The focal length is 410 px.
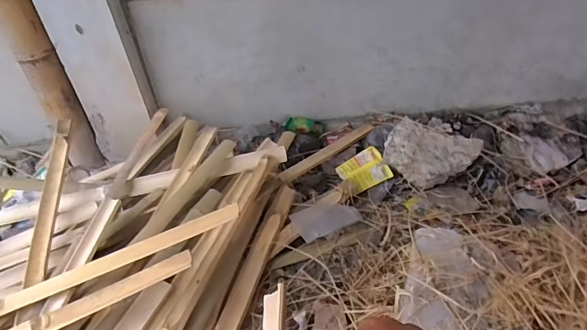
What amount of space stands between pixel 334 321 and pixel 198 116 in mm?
659

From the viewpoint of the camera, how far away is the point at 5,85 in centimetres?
110.7

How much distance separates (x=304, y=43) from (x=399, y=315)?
67.9cm

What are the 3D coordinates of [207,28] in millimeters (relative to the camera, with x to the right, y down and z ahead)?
(-209, -332, 1008)

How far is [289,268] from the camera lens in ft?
2.964

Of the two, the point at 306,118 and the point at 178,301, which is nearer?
the point at 178,301

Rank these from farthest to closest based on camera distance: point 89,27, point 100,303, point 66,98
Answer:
1. point 66,98
2. point 89,27
3. point 100,303

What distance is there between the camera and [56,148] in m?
0.916

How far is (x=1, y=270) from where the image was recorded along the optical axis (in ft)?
2.788

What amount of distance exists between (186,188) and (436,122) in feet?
2.296

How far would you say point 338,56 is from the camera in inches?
42.13

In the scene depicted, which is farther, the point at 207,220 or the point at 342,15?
the point at 342,15

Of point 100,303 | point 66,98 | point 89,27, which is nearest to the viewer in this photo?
point 100,303

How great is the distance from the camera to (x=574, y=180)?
1007mm

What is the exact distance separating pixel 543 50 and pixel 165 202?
995mm

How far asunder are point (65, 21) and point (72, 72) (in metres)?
0.131

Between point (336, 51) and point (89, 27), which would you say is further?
point (336, 51)

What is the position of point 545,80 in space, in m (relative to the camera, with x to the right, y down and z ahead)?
(0.677, -0.227, 1.109)

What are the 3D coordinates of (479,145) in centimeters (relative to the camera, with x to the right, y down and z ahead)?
(46.6, -4.8, 103.3)

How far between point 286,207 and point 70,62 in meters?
0.634

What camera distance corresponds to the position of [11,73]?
109.5cm

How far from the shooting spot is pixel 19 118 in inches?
45.78

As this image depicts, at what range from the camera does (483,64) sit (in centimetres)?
108.0
